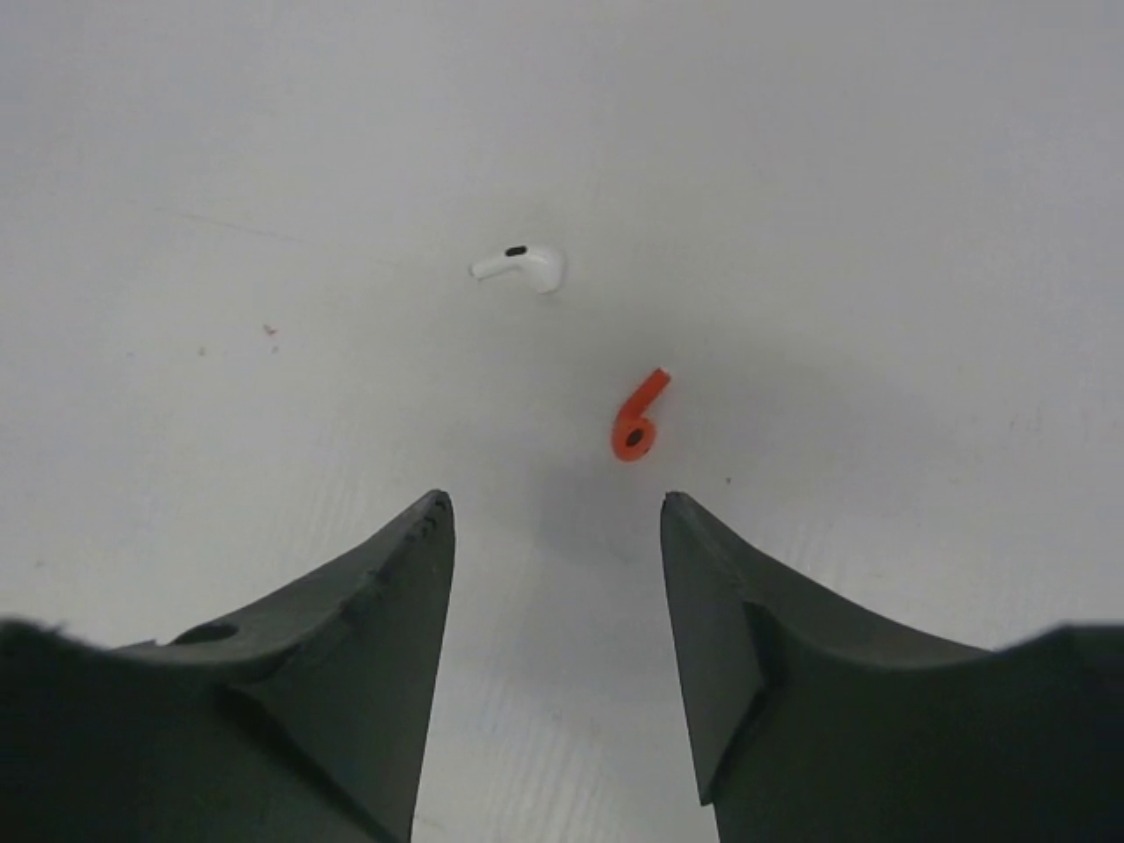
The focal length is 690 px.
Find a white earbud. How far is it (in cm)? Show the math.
Location: (540, 264)
Opposite edges: (469, 269), (564, 269)
Size in the image = 564 - 469 = 95 px
True size ~ 3.3 cm
Distance from the camera = focal length * true size / size in the image = 690 * 3.3 / 95 = 24.0 cm
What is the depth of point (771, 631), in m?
0.077
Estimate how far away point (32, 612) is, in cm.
24.7
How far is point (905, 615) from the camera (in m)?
0.207
